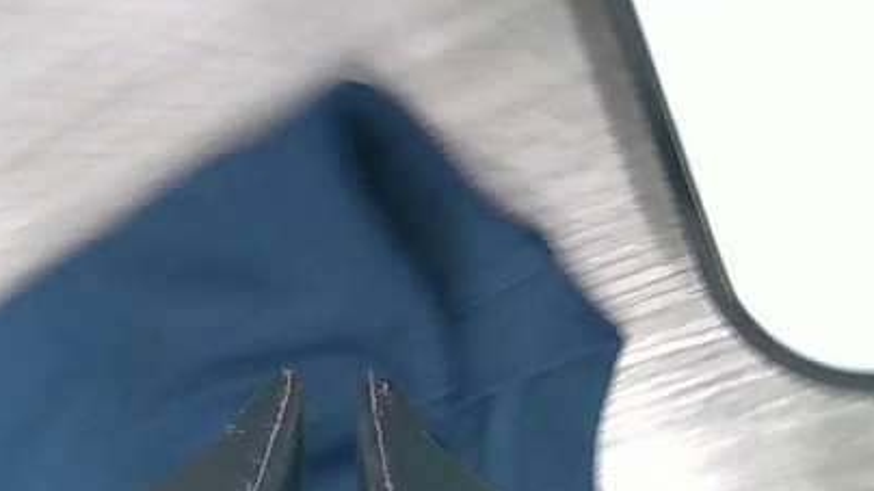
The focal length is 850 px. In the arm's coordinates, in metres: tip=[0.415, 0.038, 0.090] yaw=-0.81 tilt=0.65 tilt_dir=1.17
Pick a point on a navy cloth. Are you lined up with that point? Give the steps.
Navy cloth: at (332, 254)
Where the gripper would land, going straight down: (415, 284)
Offset right in the picture ≈ -0.022 m
Offset up in the picture ≈ 0.006 m
Picture right, in the arm's axes = (cos(yaw), sin(yaw)) = (cos(-0.81), sin(-0.81)) = (0.689, -0.724)
Picture up, in the arm's axes = (-sin(yaw), cos(yaw)) = (0.724, 0.689)
Move = offset right × picture right + offset up × picture up = -0.022 × (0.689, -0.724) + 0.006 × (0.724, 0.689) = (-0.011, 0.020) m
New position = tip + move = (0.415, 0.038) + (-0.011, 0.020) = (0.404, 0.058) m
Distance to move = √((-0.011)² + 0.020²) = 0.023 m
Lined up (within 0.02 m)? 0.023 ≥ 0.02, so no
